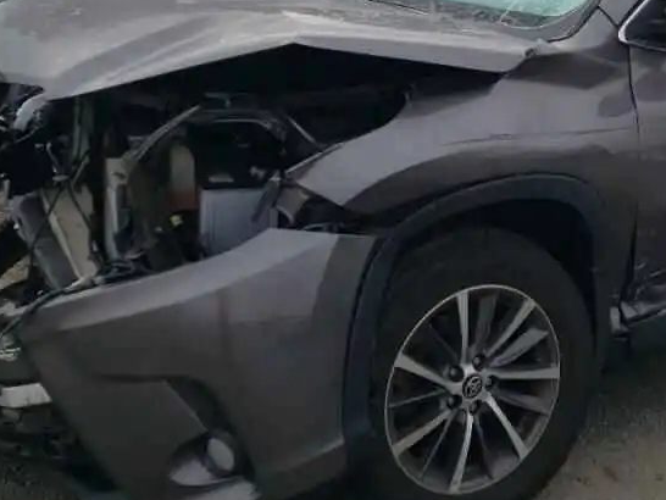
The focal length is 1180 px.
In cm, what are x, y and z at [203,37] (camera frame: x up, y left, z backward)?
(54, 33, -301)

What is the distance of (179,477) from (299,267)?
0.55 m

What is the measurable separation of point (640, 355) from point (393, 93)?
1.13 m

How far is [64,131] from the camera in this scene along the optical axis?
11.2ft

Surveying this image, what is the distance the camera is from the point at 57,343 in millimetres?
2714

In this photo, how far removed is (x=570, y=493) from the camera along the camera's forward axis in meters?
3.53

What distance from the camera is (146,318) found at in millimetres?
2709

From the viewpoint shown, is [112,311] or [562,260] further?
[562,260]

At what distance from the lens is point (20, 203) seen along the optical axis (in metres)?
3.60

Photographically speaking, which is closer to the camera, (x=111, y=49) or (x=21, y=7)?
(x=111, y=49)

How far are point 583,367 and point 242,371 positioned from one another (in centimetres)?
108

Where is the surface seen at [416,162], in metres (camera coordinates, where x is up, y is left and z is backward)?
(0.22, -0.21, -2.94)

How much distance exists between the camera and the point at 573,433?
340cm

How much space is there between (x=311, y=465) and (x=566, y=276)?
0.89 meters

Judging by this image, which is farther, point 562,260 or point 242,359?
point 562,260

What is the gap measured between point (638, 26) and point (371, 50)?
0.92m

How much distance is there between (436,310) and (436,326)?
0.19 feet

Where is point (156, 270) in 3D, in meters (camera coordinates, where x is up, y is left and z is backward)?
(-0.04, 0.42, -2.93)

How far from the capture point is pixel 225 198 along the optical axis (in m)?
3.01

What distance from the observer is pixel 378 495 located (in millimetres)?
3124

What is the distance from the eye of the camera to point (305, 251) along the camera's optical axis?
9.28 feet
